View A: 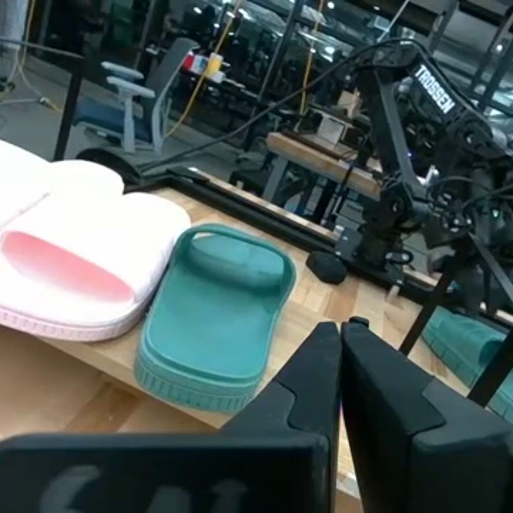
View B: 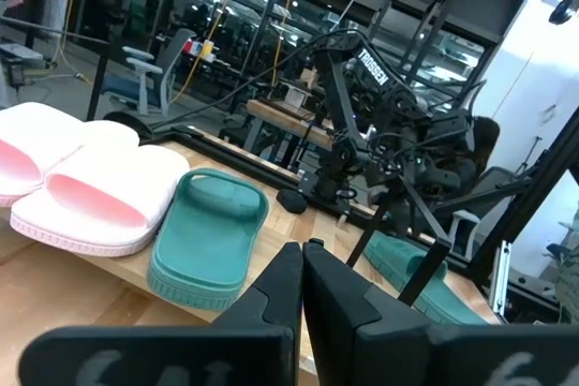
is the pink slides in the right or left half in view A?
Left.
